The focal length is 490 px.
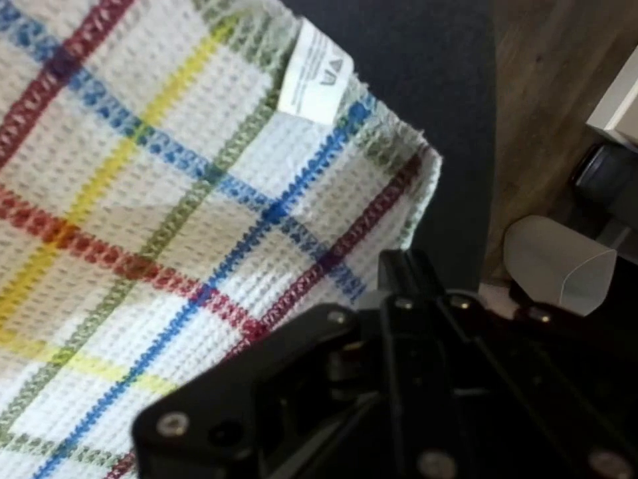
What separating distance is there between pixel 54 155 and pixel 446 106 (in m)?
0.15

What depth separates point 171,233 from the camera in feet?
0.57

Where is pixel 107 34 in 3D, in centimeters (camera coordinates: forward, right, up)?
(13.8, -6.0, 5.8)

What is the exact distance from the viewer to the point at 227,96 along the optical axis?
15.9 centimetres

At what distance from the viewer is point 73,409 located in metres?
0.18

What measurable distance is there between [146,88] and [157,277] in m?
0.07

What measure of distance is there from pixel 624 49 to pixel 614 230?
53.9cm

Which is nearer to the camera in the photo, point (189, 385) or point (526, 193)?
point (189, 385)

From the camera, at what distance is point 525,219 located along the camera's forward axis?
145.5 cm

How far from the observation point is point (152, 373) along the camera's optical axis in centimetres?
19.2

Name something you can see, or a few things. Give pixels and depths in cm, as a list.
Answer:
- white label (316, 74): 17.0 cm
- towel (110, 219): 16.0 cm

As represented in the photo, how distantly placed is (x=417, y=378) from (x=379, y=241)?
0.12 m

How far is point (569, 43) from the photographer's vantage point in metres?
1.19

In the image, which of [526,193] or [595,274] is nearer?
[595,274]

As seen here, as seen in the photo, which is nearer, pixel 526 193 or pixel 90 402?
pixel 90 402

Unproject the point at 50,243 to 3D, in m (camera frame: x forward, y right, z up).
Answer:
(0.155, -0.085, -0.001)

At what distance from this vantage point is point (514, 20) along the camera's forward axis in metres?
1.08

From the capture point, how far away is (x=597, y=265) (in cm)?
122.9
